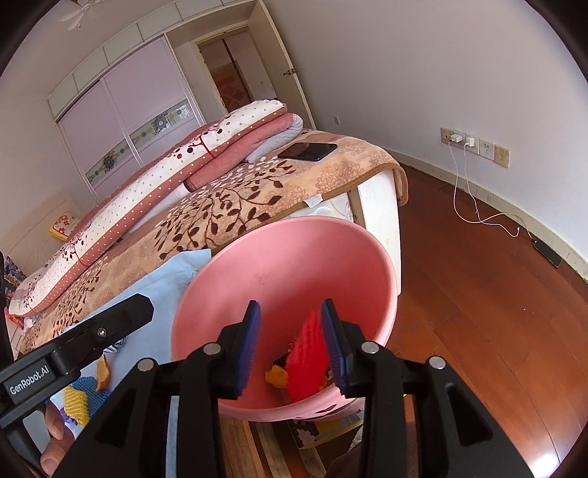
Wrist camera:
The depth of the spot at (301, 108) is 2286 mm.
The camera sees the spot at (387, 160) at a depth of 393 mm.
In the real scene, the spot at (338, 128) and the spot at (296, 279) are separated by 2101 mm, point to point.
Of the spot at (301, 59) and the spot at (296, 279), the one sitting further away is the spot at (301, 59).
The camera is separated from the spot at (403, 351) by 538 mm.
